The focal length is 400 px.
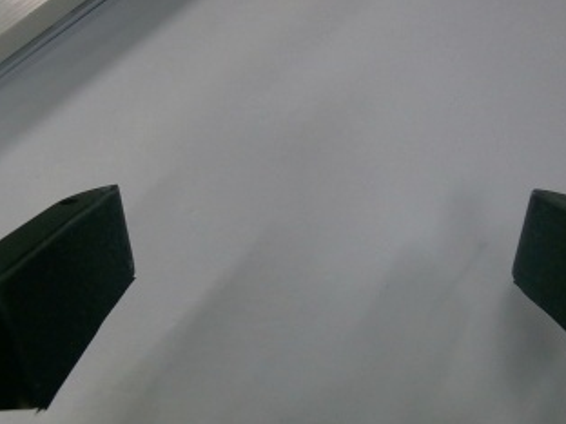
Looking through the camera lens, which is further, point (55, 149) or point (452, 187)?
point (55, 149)

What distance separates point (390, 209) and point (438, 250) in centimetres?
2.0

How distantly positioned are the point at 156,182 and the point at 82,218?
0.240 feet

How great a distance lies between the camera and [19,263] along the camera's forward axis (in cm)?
6.0

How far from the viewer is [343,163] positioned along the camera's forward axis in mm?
136

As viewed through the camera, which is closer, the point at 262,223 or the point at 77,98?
the point at 262,223

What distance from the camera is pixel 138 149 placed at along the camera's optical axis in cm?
15.4

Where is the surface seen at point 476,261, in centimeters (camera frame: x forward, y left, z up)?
(11.5, -5.8, -1.5)

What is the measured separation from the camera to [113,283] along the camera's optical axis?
0.082m

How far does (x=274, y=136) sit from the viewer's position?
14.6cm

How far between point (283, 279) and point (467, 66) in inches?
4.16

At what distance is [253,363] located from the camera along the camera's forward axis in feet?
0.372

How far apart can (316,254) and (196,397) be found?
0.177 ft

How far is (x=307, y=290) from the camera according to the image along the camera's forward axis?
4.71 inches

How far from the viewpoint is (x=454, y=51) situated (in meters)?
0.149

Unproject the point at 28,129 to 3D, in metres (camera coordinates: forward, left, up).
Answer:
(0.169, 0.108, 0.035)

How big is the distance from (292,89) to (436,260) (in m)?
0.084

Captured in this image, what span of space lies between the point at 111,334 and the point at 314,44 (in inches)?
5.22

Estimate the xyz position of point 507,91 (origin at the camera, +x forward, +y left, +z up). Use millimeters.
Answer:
(138, -81, 43)

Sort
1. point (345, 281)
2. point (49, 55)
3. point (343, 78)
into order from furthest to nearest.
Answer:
point (49, 55) > point (343, 78) > point (345, 281)

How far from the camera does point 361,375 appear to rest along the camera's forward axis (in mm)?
107

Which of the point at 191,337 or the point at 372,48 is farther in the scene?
the point at 372,48

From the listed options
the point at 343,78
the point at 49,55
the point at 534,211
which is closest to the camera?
the point at 534,211
